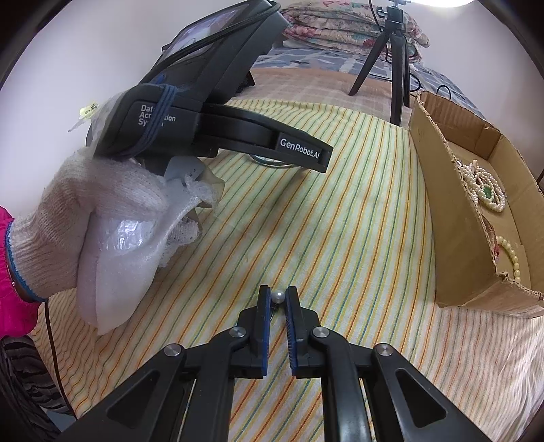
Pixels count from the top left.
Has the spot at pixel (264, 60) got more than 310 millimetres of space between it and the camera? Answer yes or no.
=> yes
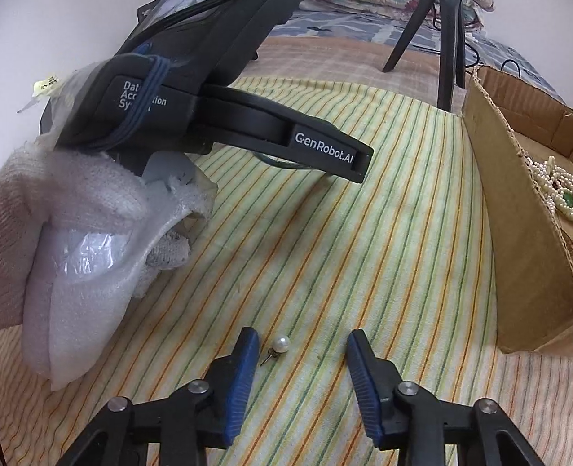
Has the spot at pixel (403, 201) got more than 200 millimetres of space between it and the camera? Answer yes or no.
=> no
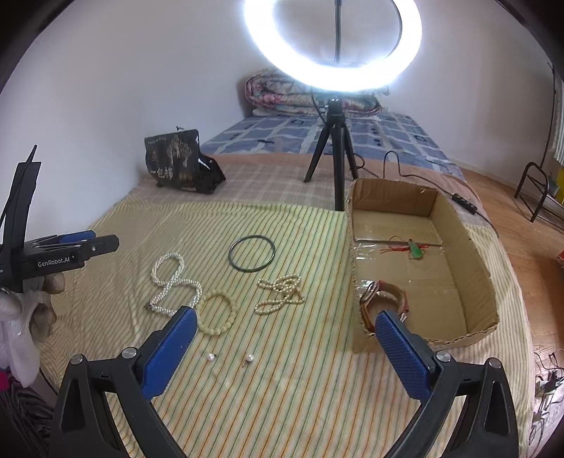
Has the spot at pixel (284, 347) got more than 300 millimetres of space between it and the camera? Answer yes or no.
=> no
